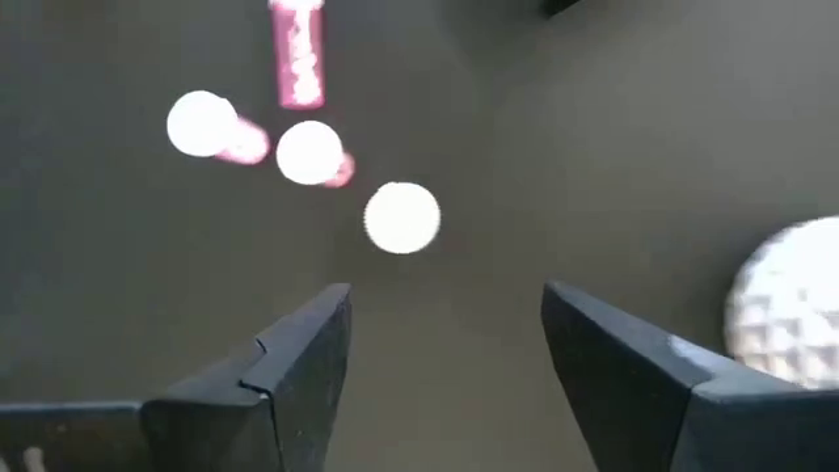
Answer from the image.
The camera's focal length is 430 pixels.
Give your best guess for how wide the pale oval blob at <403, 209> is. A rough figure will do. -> Best guess: 0.03m.
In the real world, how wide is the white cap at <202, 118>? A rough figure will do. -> I'd put it at 0.03m.
